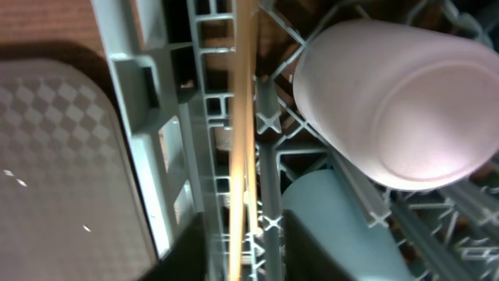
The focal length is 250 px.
Query: In which lateral direction, left or right, does the light blue cup sit relative to the gripper? Tell me briefly.
Result: Right!
Query: How far away does the light blue cup sit from the point where this was shot? Tell me briefly.
Result: It's 132 mm away.
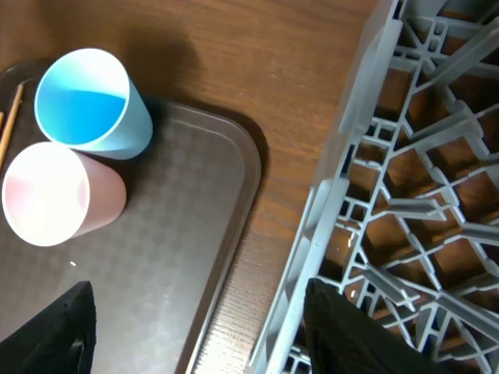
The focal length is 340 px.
Query: In which lateral direction, left or right, does the cup at (92, 112) sit relative to the gripper? Tell me briefly.
Result: Left!
Query: How far away does the cup at (92, 112) sit from the point where this was shot? Tell me briefly.
Result: It's 306 mm away.
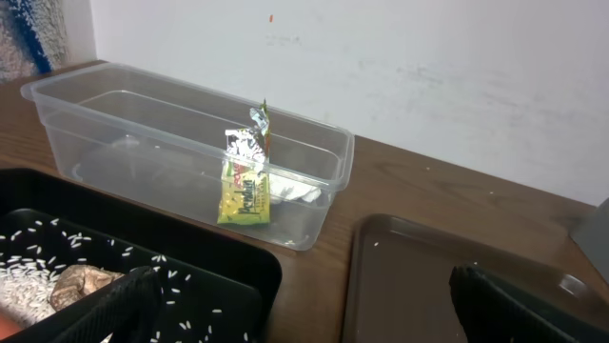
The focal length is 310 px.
Query: In which lateral direction, left or right, does the black tray at (233, 270) sit relative to the gripper? Tell me briefly.
Result: Left!
Query: How far away does the black tray at (233, 270) sit from the point where this was shot? Tell me briefly.
Result: It's 275 mm away.
